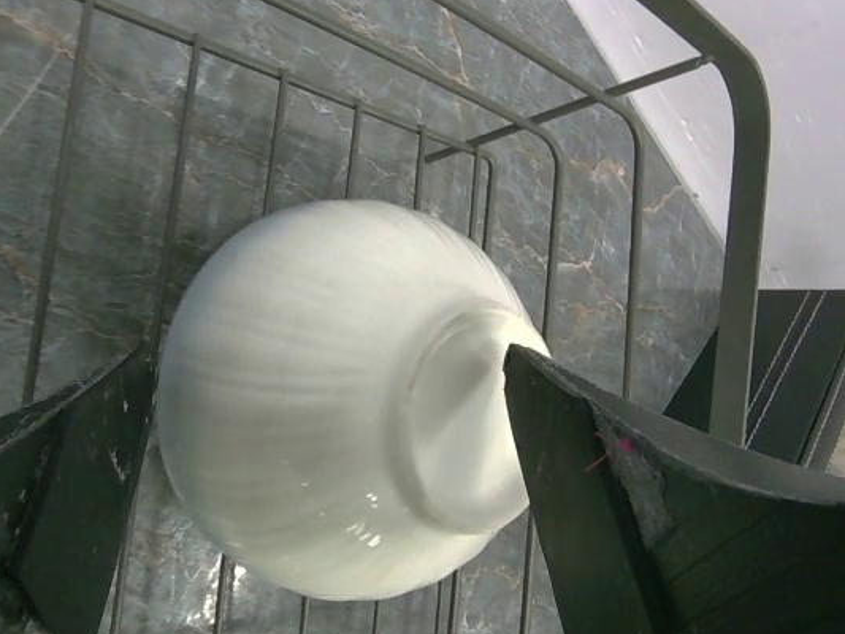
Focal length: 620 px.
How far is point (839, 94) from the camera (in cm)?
34.3
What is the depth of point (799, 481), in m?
0.071
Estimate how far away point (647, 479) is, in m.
0.083
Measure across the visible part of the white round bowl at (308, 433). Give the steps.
Real size ≈ 10.2 cm
Opposite edges: (321, 598), (376, 202)
Size in the image = √((376 − 321)² + (598 − 202)²) = 400 px
